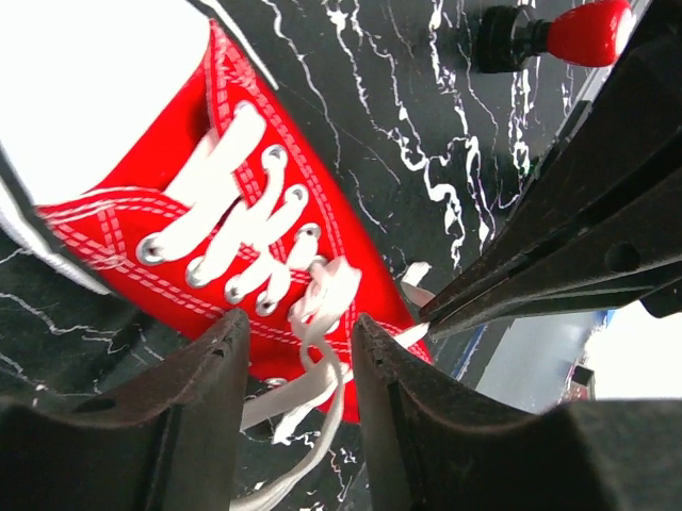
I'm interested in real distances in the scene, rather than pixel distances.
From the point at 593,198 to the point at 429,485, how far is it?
0.359 ft

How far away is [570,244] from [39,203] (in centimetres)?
14.6

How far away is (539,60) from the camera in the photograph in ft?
1.244

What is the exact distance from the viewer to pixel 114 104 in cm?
10.3

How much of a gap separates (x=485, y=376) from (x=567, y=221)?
0.359 metres

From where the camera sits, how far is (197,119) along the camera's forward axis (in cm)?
12.7

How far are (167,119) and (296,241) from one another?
6.1 cm

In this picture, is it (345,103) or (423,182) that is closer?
(345,103)

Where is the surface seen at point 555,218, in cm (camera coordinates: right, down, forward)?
(6.6, -1.1, 14.7)

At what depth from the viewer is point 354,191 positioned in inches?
9.66

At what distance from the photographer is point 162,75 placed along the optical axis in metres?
0.110

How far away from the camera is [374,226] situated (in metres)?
0.267

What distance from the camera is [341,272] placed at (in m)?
0.161

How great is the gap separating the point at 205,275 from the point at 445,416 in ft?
0.285

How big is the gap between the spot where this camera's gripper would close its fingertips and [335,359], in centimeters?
2.4

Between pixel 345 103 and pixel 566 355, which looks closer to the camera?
pixel 345 103

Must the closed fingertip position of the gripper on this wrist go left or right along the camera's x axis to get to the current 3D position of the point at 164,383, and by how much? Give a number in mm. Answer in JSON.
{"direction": "left", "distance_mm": 18}

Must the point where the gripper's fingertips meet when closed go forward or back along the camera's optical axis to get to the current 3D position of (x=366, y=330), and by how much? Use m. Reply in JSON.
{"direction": "back", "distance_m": 0.027}

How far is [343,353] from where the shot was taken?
18.3 centimetres

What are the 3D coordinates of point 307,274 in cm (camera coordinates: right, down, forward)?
(-1.2, 0.7, 16.6)

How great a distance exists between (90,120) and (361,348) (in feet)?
0.271

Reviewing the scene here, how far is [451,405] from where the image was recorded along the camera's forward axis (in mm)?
74

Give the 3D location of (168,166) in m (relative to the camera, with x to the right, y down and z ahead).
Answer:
(-0.047, -0.024, 0.123)

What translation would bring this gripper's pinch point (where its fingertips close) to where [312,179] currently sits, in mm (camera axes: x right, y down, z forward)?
(4, -45, 8)

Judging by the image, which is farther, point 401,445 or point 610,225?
point 610,225

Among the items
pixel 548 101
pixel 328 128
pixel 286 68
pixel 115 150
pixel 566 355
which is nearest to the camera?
pixel 115 150

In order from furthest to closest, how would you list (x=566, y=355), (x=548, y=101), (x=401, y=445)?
1. (x=566, y=355)
2. (x=548, y=101)
3. (x=401, y=445)
